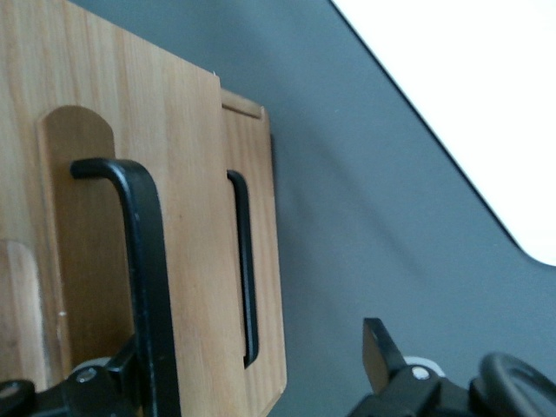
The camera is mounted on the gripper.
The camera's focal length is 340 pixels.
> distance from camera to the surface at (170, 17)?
43.7 cm
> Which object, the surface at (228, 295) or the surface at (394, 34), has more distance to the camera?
the surface at (394, 34)
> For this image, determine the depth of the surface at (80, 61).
14.3 cm
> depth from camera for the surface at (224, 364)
22.0 cm
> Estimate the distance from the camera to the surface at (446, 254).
32.3 cm
